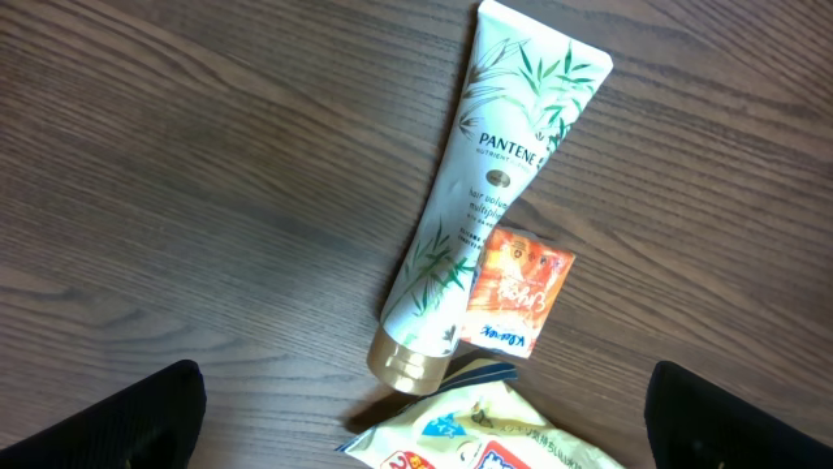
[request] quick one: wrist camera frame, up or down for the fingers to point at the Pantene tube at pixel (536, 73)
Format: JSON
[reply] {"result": "up"}
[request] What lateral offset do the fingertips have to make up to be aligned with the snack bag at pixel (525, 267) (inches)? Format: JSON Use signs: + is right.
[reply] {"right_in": 2.5}
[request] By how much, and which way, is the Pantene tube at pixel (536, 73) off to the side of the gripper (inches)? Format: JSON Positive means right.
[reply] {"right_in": 2.4}
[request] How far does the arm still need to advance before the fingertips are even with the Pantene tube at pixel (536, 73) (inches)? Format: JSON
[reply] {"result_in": 6.2}
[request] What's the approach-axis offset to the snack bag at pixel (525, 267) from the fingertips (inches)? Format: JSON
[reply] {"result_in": 5.6}
